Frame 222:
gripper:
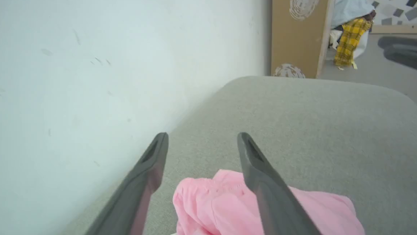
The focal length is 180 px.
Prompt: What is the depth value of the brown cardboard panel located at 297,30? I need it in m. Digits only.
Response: 0.967

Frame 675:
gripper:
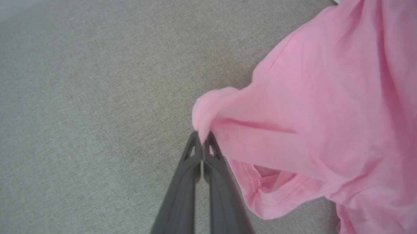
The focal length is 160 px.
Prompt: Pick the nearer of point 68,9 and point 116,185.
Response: point 116,185

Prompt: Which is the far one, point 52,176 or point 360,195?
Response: point 52,176

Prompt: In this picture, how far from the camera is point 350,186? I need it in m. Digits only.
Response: 0.131

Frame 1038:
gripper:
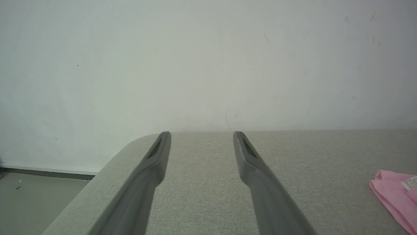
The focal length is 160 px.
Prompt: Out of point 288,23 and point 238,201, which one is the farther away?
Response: point 288,23

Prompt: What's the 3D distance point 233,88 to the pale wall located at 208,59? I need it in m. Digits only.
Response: 0.121

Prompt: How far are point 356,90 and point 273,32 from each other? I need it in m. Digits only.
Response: 0.315

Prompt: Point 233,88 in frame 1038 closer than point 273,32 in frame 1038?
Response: No

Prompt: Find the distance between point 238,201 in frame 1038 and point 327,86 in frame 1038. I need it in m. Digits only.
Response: 0.454

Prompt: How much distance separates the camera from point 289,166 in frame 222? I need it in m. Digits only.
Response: 0.292

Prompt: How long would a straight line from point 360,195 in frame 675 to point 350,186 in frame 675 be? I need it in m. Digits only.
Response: 0.009

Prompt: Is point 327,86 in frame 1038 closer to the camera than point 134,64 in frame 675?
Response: No

